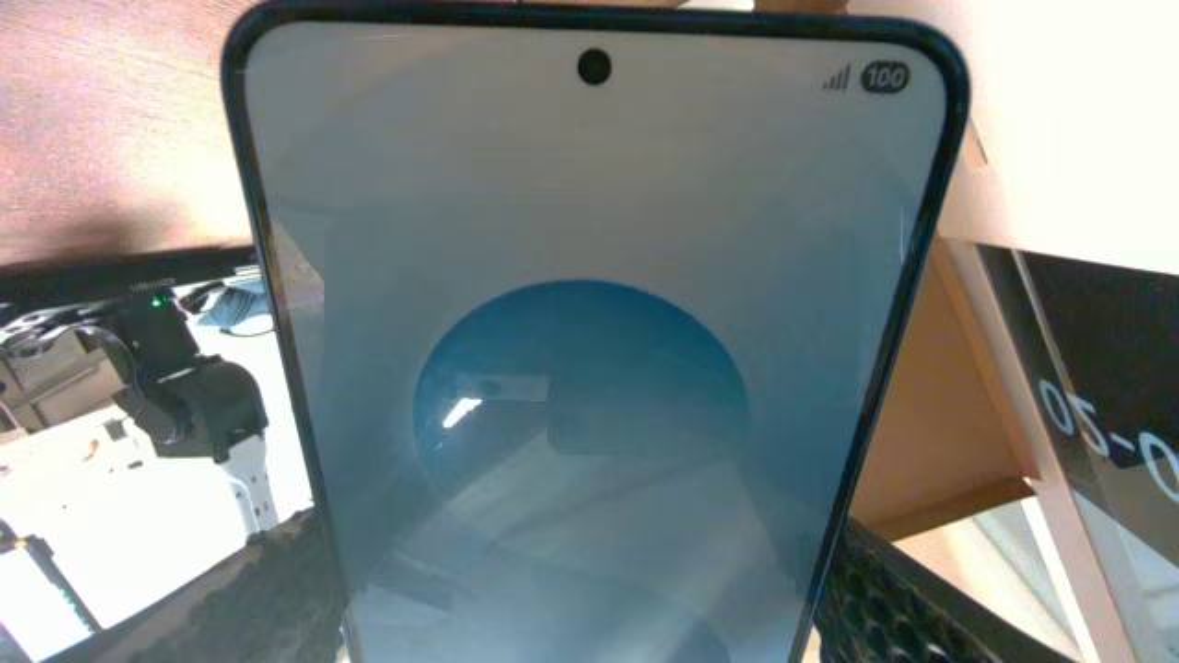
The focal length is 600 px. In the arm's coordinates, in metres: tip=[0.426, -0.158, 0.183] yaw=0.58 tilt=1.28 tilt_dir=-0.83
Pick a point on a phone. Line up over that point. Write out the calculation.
Phone: pixel (595, 203)
Where the gripper would land: (584, 544)
Offset right in the picture ≈ 0.025 m
Offset up in the picture ≈ 0.023 m
Picture right, in the arm's axes = (cos(yaw), sin(yaw)) = (cos(0.58), sin(0.58)) = (0.836, 0.548)
Picture up, in the arm's axes = (-sin(yaw), cos(yaw)) = (-0.548, 0.836)
Move = offset right × picture right + offset up × picture up = 0.025 × (0.836, 0.548) + 0.023 × (-0.548, 0.836) = (0.008, 0.033) m
Goal = tip + move = (0.426, -0.158) + (0.008, 0.033) = (0.434, -0.125) m
Length of the move = √(0.008² + 0.033²) = 0.034 m
Lined up already (within 0.02 m)? 0.034 ≥ 0.02, so no
